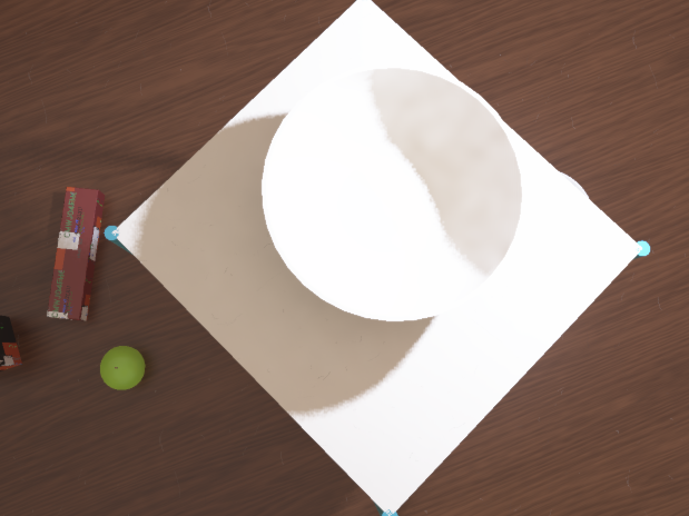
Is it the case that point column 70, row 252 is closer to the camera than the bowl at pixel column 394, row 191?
no
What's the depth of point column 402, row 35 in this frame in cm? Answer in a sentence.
In camera coordinates, point column 402, row 35 has a depth of 55.9 cm.
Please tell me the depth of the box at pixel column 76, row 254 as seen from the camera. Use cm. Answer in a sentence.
The box at pixel column 76, row 254 is at a depth of 102.8 cm.
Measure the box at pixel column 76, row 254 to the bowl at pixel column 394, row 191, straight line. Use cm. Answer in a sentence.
The segment joining the box at pixel column 76, row 254 and the bowl at pixel column 394, row 191 has a length of 66.6 cm.
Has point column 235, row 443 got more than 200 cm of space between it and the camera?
no
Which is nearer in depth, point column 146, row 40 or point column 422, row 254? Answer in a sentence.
Checking point column 146, row 40 against point column 422, row 254, the one with less depth is point column 422, row 254.
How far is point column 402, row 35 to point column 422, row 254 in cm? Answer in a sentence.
The actual distance between point column 402, row 35 and point column 422, row 254 is close to 17.9 cm.
